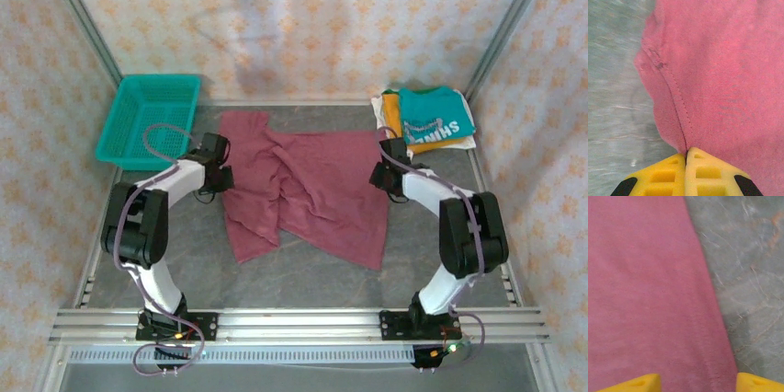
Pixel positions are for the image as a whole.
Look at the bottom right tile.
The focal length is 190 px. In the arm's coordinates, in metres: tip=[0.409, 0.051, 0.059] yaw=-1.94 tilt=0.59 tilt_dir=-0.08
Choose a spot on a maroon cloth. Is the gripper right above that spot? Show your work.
Maroon cloth: pixel (624, 292)
Spot straight below the gripper: (709, 366)
Error right in the image ~ -0.068 m
Error up in the image ~ 0.055 m
Image right, in the arm's axes = (cos(yaw), sin(yaw)) = (cos(-1.94), sin(-1.94)) = (-0.361, -0.933)
Image up, in the arm's axes = (-sin(yaw), cos(yaw)) = (0.933, -0.361)
Move = error right * image right + error up * image up = -0.068 * (-0.361, -0.933) + 0.055 * (0.933, -0.361) = (0.076, 0.044) m
New position = tip + move = (0.409, 0.051) + (0.076, 0.044) = (0.485, 0.095) m
Distance to move = sqrt(0.076**2 + 0.044**2) = 0.088 m
Lined up (within 0.02 m)? 0.088 >= 0.02, so no
